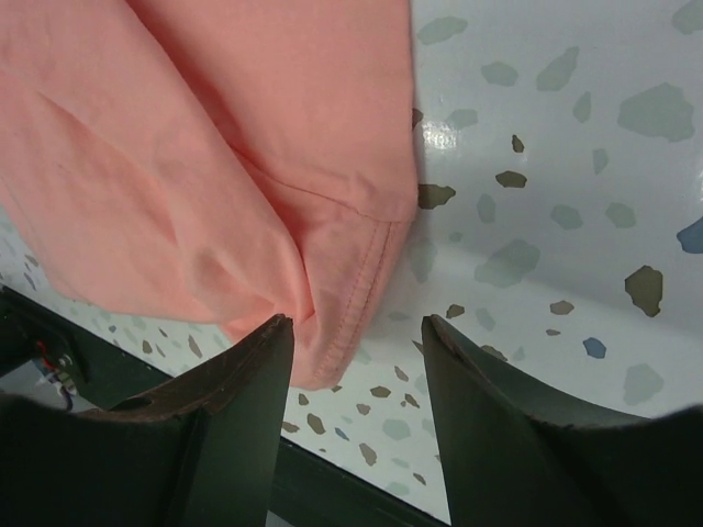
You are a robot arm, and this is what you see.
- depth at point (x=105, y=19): 0.18 metres
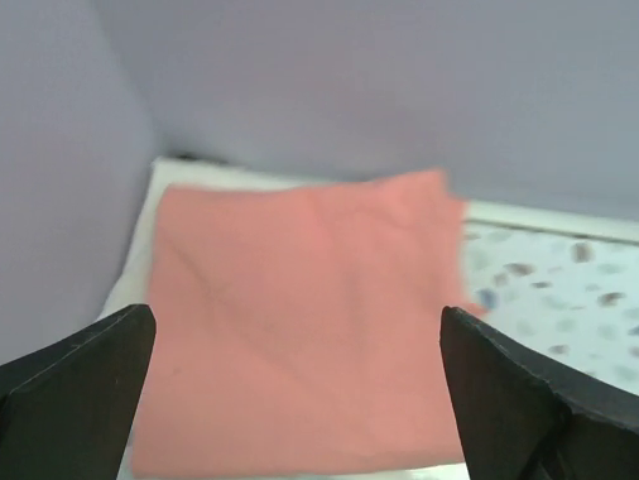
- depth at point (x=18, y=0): 0.29 metres
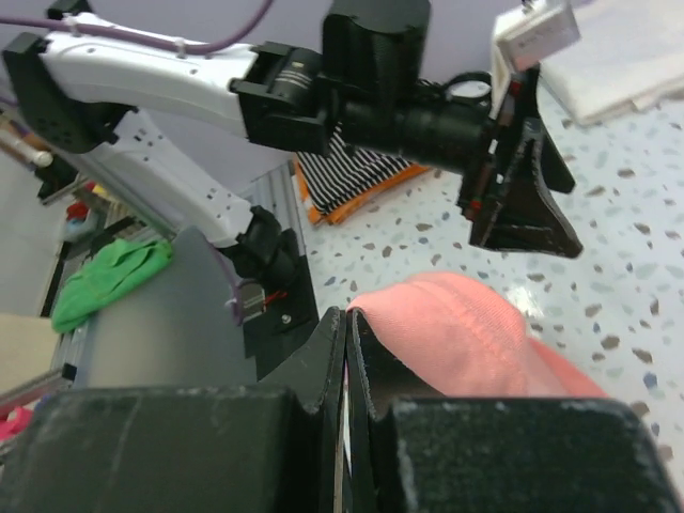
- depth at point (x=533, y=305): 0.50 metres
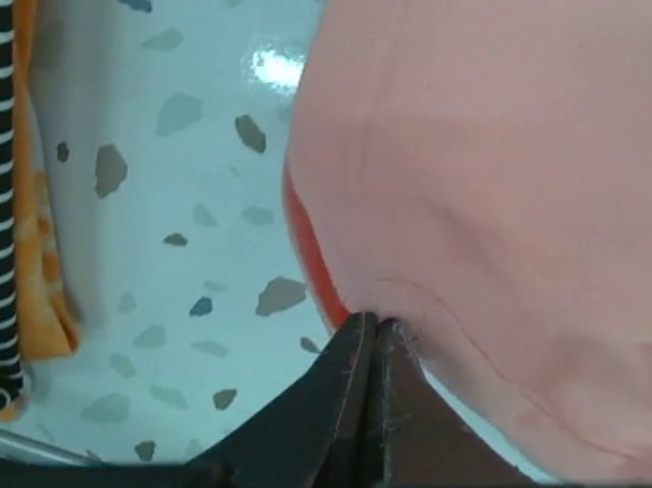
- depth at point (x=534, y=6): 0.20 metres
